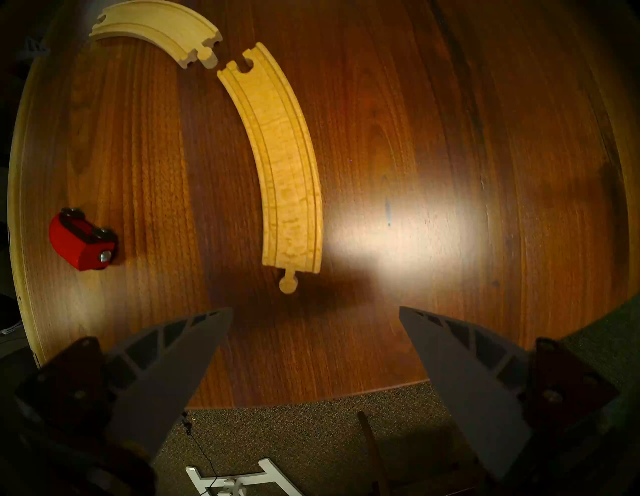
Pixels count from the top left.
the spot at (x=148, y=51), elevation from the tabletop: 0.0 centimeters.
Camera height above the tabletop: 17.4 centimeters.
